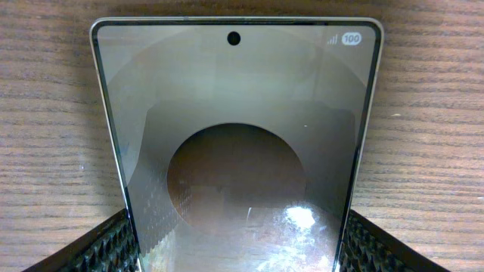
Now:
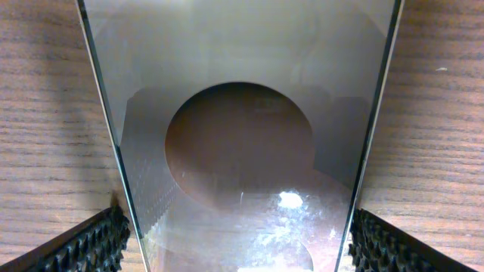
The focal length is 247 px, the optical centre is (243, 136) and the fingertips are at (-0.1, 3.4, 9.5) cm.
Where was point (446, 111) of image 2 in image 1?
[404, 149]
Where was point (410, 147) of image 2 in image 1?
[375, 181]
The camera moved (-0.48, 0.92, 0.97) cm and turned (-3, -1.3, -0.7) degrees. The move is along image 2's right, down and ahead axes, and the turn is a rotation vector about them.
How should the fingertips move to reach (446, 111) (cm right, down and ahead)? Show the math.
Same point in image 1: (404, 149)
Lens distortion: small
Without the rotation = (404, 149) rotated by (3, 1.3, 0.7) degrees = (412, 138)
Shift in x = 412 - 446 = -34 px
Pixels from centre = 412 - 243 = 169 px
Depth = (focal length * move right - pixels from centre * move ahead) / shift = (247 * (-0.48) - 169 * 0.97) / (-34) = (-118.56 - 163.93) / (-34) = -282.49 / (-34) = 8.3 cm
Right of the camera = (x - centre x) * depth / focal length = (446 - 243) * 8.3 / 247 = 6.8 cm
Down from the camera = (y - centre y) * depth / focal length = (111 - 136) * 8.3 / 247 = -0.8 cm
Offset = (right, down, depth) - fingertips = (6.8, -0.8, 8.3) - (-0.1, 3.4, 9.5) = (6.9, -4.2, -1.2) cm
Would closing now pinch that exact spot? no
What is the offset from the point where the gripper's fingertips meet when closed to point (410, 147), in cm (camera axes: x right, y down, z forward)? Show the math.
Same point in image 1: (375, 181)
Lens distortion: small
Without the rotation = (375, 181) rotated by (3, 1.3, 0.7) degrees = (381, 170)
Shift in x = 381 - 410 = -29 px
Pixels from centre = 381 - 243 = 138 px
Depth = (focal length * move right - pixels from centre * move ahead) / shift = (247 * (-0.48) - 138 * 0.97) / (-29) = (-118.56 - 133.86) / (-29) = -252.42 / (-29) = 8.7 cm
Right of the camera = (x - centre x) * depth / focal length = (410 - 243) * 8.7 / 247 = 5.9 cm
Down from the camera = (y - centre y) * depth / focal length = (147 - 136) * 8.7 / 247 = 0.4 cm
Offset = (right, down, depth) - fingertips = (5.9, 0.4, 8.7) - (-0.1, 3.4, 9.5) = (6.0, -3.0, -0.8) cm
Would closing now pinch that exact spot? no
